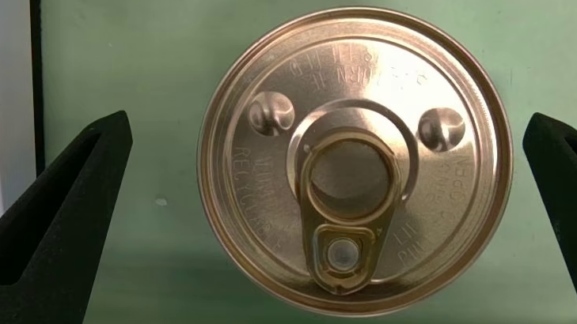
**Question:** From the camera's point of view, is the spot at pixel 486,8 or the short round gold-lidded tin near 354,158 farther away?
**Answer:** The spot at pixel 486,8.

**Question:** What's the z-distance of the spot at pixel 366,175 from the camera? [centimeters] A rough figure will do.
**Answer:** I'd estimate 11 cm.

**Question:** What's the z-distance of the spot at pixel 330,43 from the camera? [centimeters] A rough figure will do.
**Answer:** Roughly 11 cm from the viewpoint.

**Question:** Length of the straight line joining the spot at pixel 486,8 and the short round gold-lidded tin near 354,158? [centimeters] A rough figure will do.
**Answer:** About 6 cm, straight-line.

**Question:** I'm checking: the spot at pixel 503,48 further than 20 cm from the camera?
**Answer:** No

